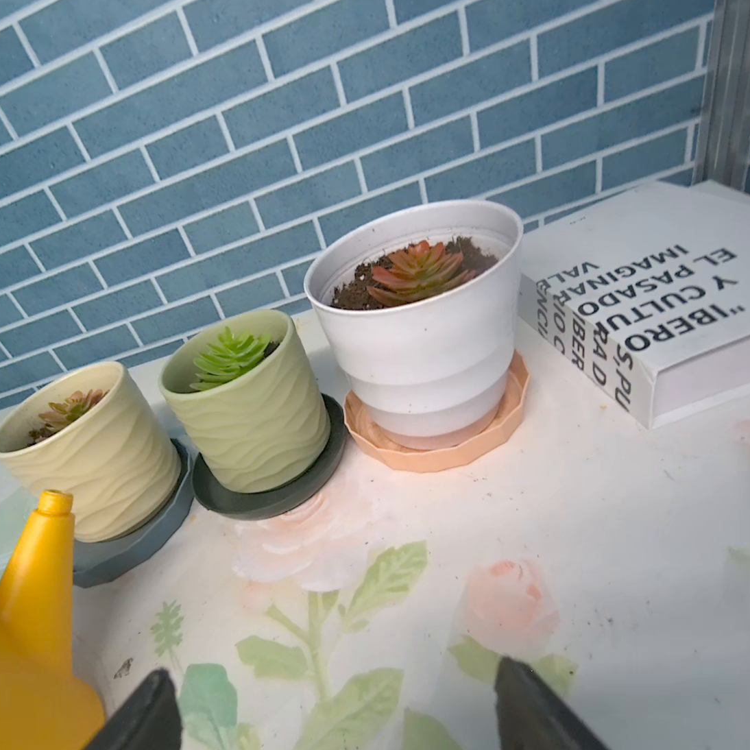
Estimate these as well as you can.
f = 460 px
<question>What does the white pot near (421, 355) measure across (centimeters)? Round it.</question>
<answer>About 11 cm</answer>
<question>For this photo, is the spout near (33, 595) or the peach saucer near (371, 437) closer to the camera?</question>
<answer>The spout</answer>
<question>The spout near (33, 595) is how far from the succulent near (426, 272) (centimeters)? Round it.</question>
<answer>About 27 cm</answer>
